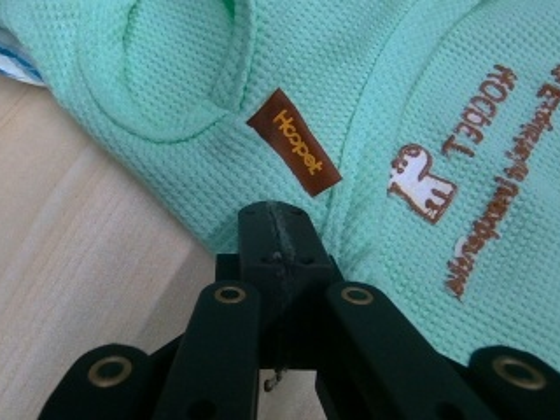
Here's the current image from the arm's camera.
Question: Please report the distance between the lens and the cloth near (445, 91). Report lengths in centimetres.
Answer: Estimated at 13.1 cm.

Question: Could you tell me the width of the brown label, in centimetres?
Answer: I'd say 1.0 cm.

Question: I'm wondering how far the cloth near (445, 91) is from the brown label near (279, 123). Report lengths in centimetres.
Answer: 6.6 cm

